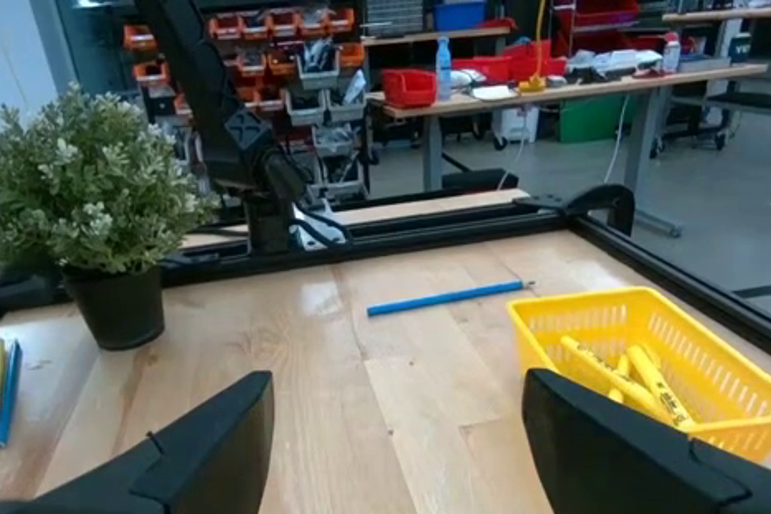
does the gripper need to shift left to line up with the plant pot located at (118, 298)

yep

Can you tell me the distance from the gripper's fingers to the yellow pen located at (646, 369) in cm? Reply in plain English.

I'd put it at 31.8 cm.

Give me the depth of the plant pot. [cm] Reply in plain English.

45.7 cm, roughly.

